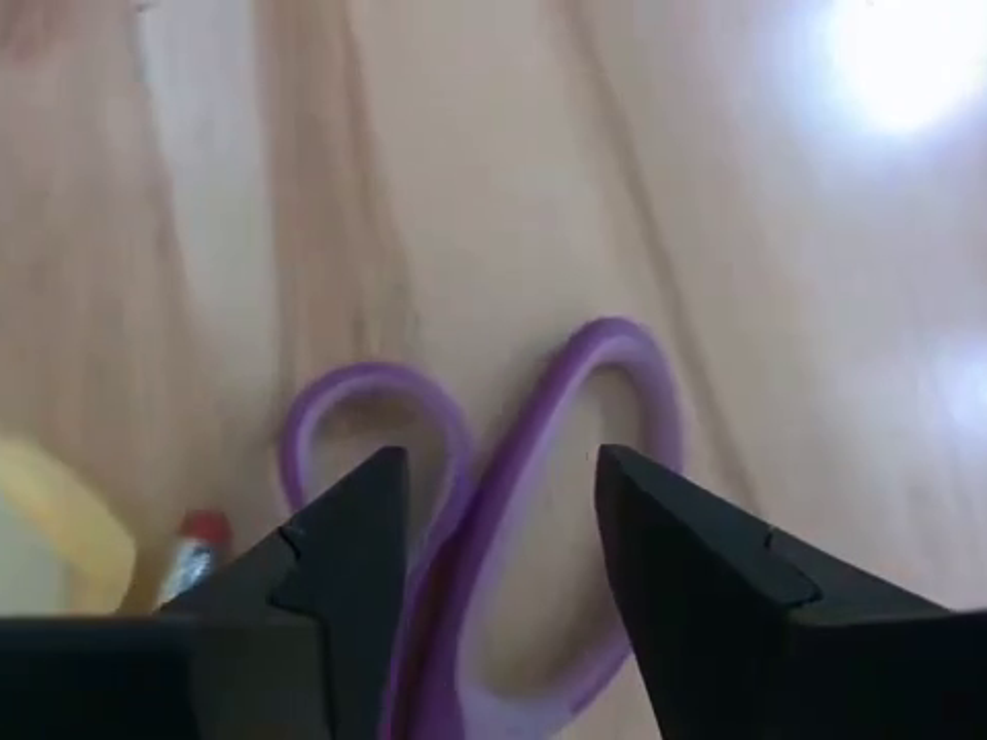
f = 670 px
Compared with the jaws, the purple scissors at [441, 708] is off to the left.
